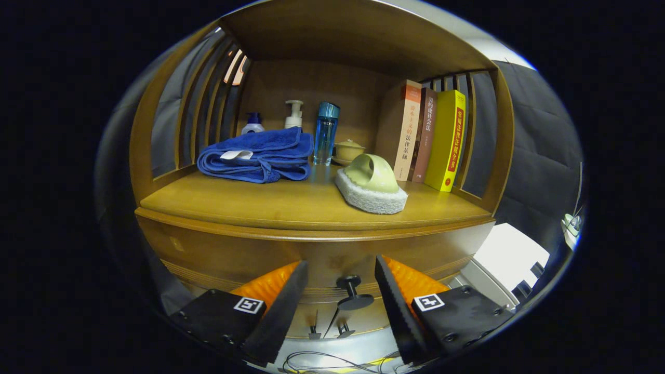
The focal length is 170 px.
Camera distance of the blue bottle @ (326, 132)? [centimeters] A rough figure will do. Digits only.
40
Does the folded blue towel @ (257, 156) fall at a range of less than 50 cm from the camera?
Yes
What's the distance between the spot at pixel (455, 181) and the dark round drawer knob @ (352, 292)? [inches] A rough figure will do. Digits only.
14
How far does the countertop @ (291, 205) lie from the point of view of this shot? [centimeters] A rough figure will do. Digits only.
17
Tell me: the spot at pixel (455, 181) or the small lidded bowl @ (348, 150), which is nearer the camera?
spot at pixel (455, 181)
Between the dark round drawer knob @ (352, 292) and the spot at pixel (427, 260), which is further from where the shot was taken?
spot at pixel (427, 260)
